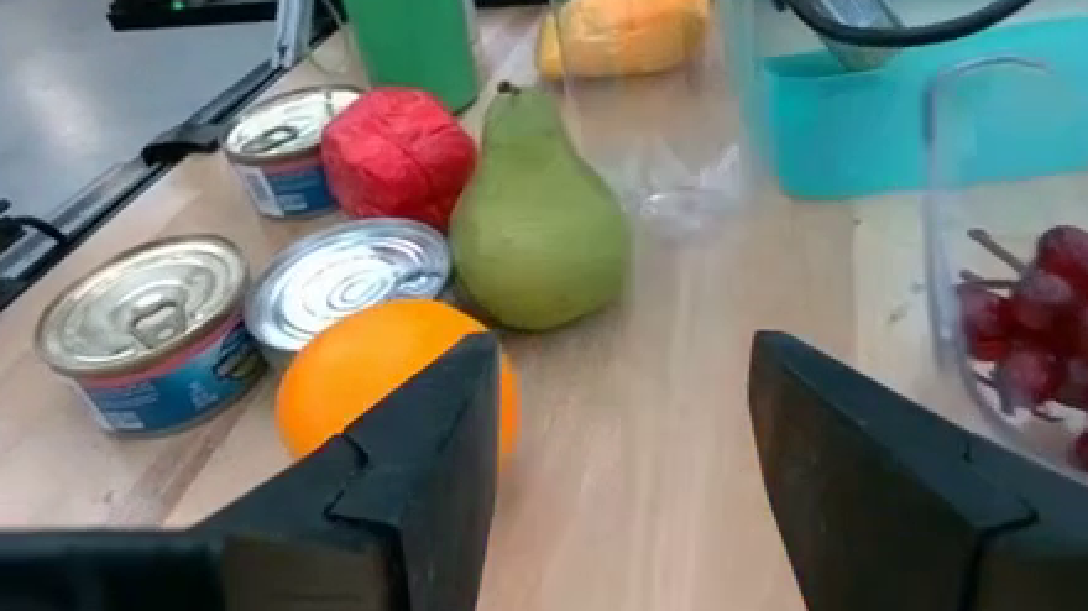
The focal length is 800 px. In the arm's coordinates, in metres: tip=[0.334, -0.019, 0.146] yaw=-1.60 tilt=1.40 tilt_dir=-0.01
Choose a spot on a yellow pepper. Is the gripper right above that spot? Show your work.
Yellow pepper: at (621, 28)
Where the gripper would land: below the picture
Offset right in the picture ≈ 0.016 m
Offset up in the picture ≈ 0.236 m
Picture right, in the arm's axes = (cos(yaw), sin(yaw)) = (cos(-1.60), sin(-1.60)) = (-0.029, -1.000)
Picture up, in the arm's axes = (-sin(yaw), cos(yaw)) = (1.000, -0.029)
Move = offset right × picture right + offset up × picture up = 0.016 × (-0.029, -1.000) + 0.236 × (1.000, -0.029) = (0.236, -0.023) m
Goal = tip + move = (0.334, -0.019) + (0.236, -0.023) = (0.570, -0.042) m
Distance to move = √(0.236² + (-0.023)²) = 0.237 m
Lined up (within 0.02 m)? 0.237 ≥ 0.02, so no
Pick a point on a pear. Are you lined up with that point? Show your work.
Pear: at (537, 226)
Where the gripper would land: below the picture
Offset right in the picture ≈ -0.026 m
Offset up in the picture ≈ 0.188 m
Picture right, in the arm's axes = (cos(yaw), sin(yaw)) = (cos(-1.60), sin(-1.60)) = (-0.029, -1.000)
Picture up, in the arm's axes = (-sin(yaw), cos(yaw)) = (1.000, -0.029)
Move = offset right × picture right + offset up × picture up = -0.026 × (-0.029, -1.000) + 0.188 × (1.000, -0.029) = (0.189, 0.021) m
Goal = tip + move = (0.334, -0.019) + (0.189, 0.021) = (0.523, 0.002) m
Distance to move = √(0.189² + 0.021²) = 0.190 m
Lined up (within 0.02 m)? 0.190 ≥ 0.02, so no
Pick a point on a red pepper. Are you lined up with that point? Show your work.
Red pepper: at (399, 152)
Where the gripper would land: below the picture
Offset right in the picture ≈ -0.089 m
Offset up in the picture ≈ 0.251 m
Picture right, in the arm's axes = (cos(yaw), sin(yaw)) = (cos(-1.60), sin(-1.60)) = (-0.029, -1.000)
Picture up, in the arm's axes = (-sin(yaw), cos(yaw)) = (1.000, -0.029)
Move = offset right × picture right + offset up × picture up = -0.089 × (-0.029, -1.000) + 0.251 × (1.000, -0.029) = (0.254, 0.082) m
Goal = tip + move = (0.334, -0.019) + (0.254, 0.082) = (0.588, 0.063) m
Distance to move = √(0.254² + 0.082²) = 0.267 m
Lined up (within 0.02 m)? 0.267 ≥ 0.02, so no
